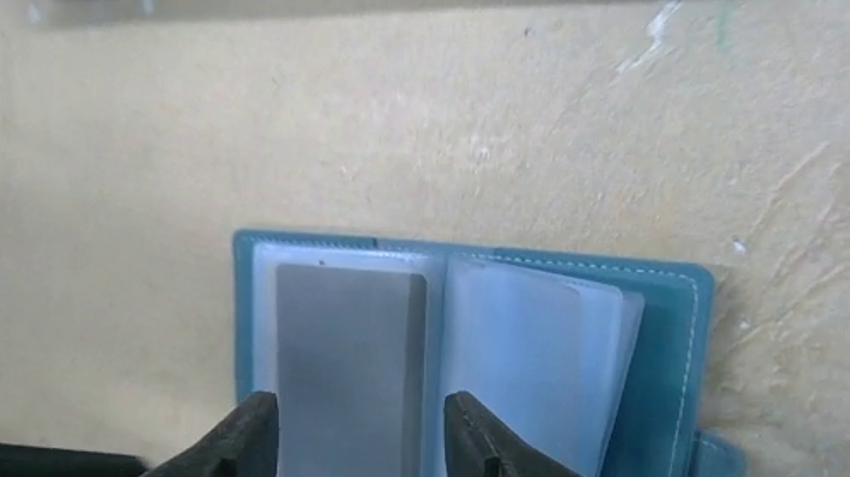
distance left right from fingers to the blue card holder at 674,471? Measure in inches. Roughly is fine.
3 in to the right.
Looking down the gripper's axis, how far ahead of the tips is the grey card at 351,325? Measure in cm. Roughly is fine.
~6 cm.
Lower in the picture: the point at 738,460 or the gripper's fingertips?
The point at 738,460.
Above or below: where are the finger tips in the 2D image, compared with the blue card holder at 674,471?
Above.
